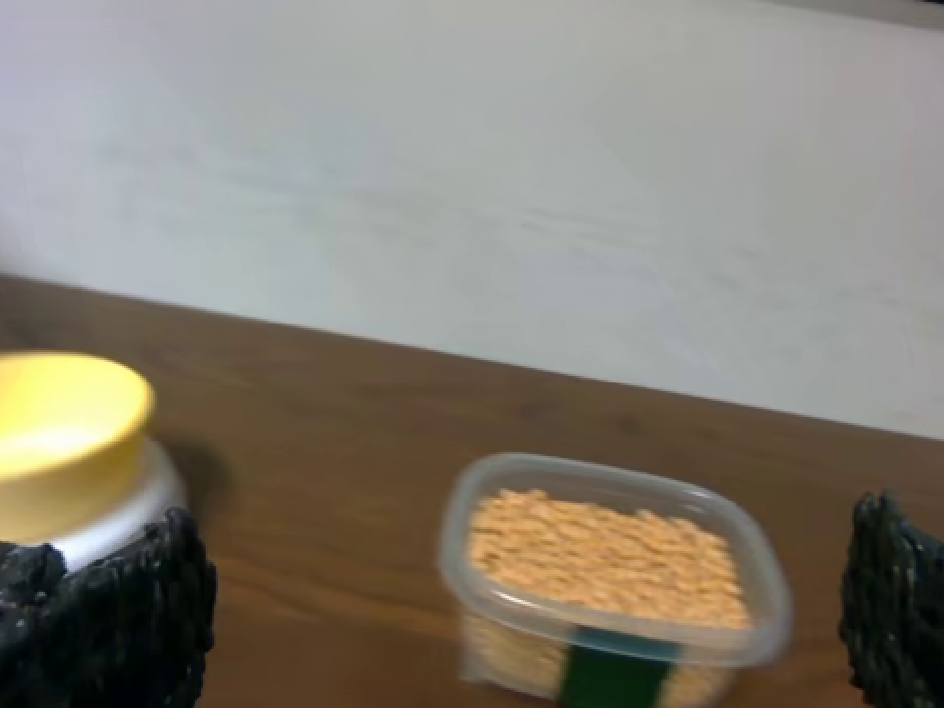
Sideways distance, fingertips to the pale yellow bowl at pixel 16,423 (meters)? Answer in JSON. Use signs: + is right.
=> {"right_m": -0.268}
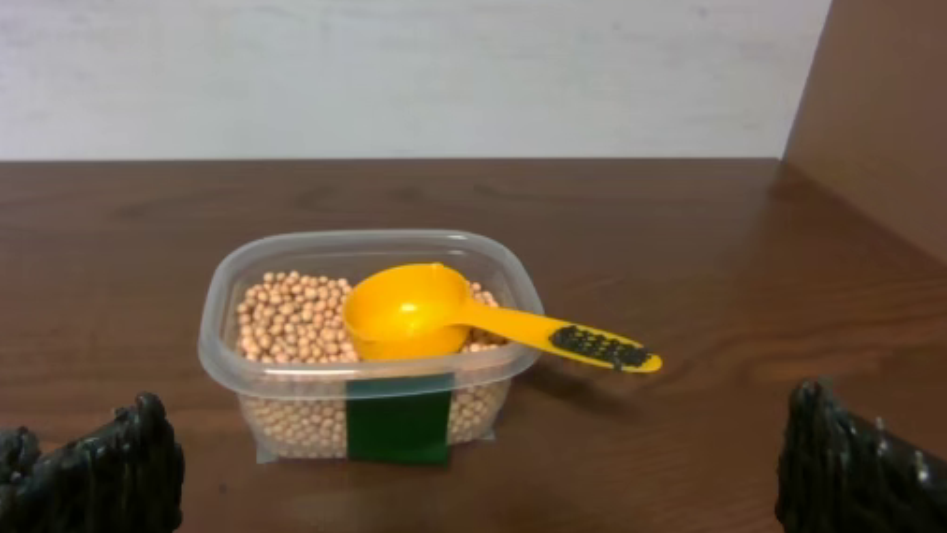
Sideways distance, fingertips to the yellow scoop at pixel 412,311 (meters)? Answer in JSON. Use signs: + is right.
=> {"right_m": -0.028}
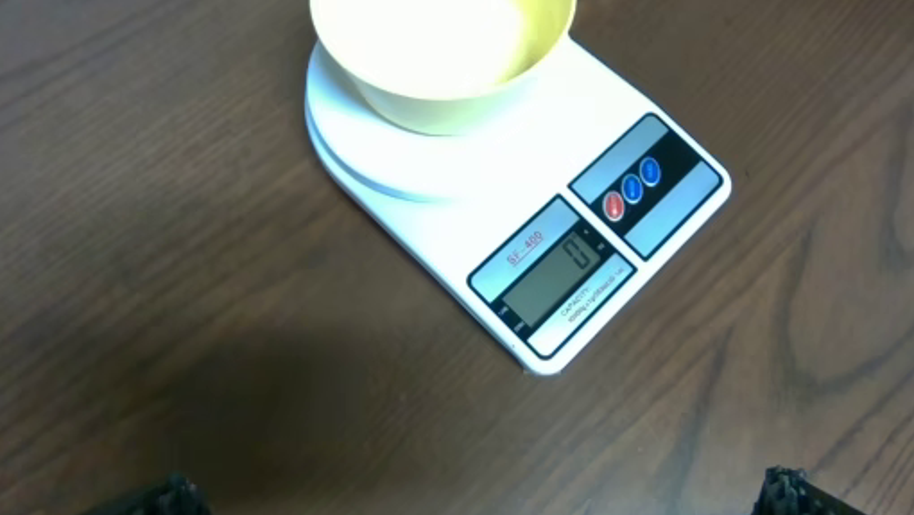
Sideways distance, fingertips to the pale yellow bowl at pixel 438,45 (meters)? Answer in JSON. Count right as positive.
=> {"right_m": -0.023}
